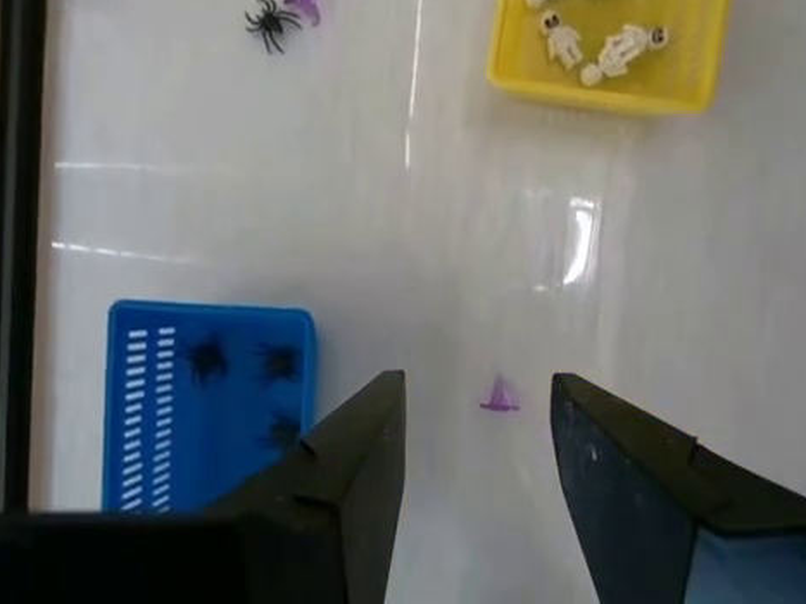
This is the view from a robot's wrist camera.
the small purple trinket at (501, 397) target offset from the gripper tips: right by 1.3 inches / down by 4.7 inches / forward by 8.1 inches
